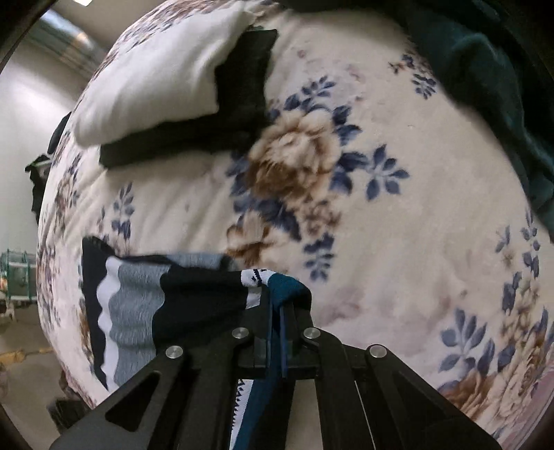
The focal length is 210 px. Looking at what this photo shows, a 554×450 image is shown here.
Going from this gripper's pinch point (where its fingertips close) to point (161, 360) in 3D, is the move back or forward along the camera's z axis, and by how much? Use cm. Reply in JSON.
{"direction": "back", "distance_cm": 7.3}

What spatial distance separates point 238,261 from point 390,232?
15.4cm

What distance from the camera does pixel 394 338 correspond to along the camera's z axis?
16.6 cm

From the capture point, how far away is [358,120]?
20.1 centimetres

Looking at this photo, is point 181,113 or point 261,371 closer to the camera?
point 261,371

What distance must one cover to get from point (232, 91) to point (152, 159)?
15.6 cm

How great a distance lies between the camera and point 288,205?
208 millimetres

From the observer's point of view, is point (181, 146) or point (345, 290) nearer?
point (345, 290)

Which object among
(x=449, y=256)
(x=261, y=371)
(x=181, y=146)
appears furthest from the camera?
(x=181, y=146)

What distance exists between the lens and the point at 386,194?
7.34 inches

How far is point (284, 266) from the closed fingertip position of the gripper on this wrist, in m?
0.073

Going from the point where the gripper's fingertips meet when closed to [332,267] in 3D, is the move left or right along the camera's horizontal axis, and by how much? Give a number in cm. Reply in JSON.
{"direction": "right", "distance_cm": 4.8}

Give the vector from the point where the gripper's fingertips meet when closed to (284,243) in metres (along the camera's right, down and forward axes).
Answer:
(0.005, -0.029, 0.075)

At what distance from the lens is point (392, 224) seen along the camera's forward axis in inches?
7.10

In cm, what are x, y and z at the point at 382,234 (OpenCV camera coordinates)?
(9.7, -0.2, 18.1)

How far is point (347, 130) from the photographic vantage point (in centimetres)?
20.3

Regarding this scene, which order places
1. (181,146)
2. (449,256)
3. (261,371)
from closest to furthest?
(261,371), (449,256), (181,146)

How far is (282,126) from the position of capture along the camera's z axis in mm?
221

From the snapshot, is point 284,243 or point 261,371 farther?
point 284,243

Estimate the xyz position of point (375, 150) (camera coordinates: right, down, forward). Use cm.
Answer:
(10.2, -9.0, 19.4)

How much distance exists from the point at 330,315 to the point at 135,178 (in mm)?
325

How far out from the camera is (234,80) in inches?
8.26

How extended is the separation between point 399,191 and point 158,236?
0.281 meters

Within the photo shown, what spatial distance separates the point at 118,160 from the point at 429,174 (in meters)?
0.456

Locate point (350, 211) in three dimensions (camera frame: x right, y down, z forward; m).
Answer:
(0.068, -0.023, 0.191)

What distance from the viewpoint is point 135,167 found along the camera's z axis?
0.889 ft

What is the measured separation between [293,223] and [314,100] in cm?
15.3
